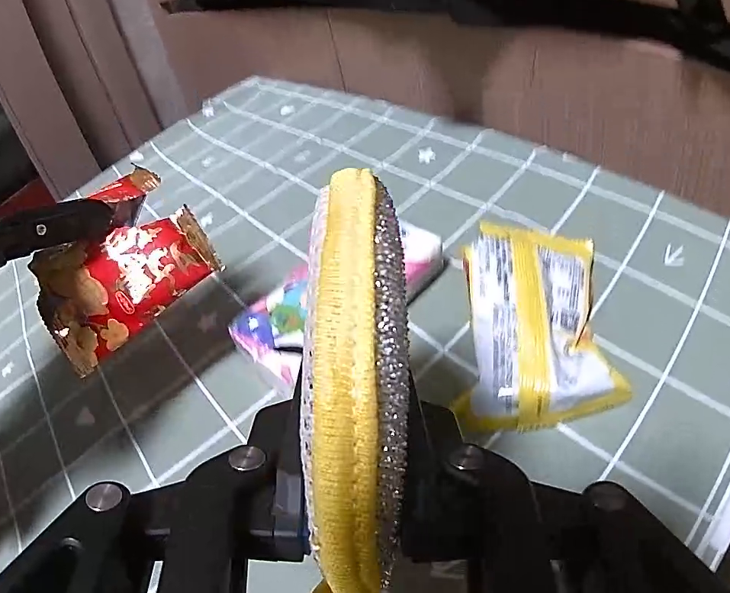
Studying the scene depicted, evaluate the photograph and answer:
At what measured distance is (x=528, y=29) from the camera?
0.860ft

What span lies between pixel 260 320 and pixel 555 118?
0.784ft

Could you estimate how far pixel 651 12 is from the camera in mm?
193

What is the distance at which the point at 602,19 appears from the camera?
219 mm

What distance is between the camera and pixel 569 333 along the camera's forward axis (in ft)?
0.660

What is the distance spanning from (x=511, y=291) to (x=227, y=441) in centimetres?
15.0

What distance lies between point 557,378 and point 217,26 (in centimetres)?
61.6

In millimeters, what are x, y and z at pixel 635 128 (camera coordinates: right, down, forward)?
(174, -102, 251)

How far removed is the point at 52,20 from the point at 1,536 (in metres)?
0.811

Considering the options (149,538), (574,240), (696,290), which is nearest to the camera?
(149,538)

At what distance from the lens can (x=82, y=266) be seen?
193 mm

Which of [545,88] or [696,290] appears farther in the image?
[545,88]

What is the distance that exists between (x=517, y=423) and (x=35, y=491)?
25.9 centimetres

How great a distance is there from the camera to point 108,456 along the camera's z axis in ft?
0.712

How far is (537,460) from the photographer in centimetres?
17.9

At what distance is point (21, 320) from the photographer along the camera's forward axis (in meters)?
0.311

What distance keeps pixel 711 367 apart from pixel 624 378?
0.158 feet

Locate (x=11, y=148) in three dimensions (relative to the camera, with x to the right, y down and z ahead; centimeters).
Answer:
(-91.9, -35.6, 91.7)

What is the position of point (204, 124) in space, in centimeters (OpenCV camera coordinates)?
(-17.9, -18.8, 47.6)

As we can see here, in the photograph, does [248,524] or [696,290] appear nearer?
[248,524]

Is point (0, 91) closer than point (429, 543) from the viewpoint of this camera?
No

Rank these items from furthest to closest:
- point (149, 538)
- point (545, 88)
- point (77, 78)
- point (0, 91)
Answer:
point (77, 78) → point (0, 91) → point (545, 88) → point (149, 538)

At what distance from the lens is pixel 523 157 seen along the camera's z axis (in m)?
0.309
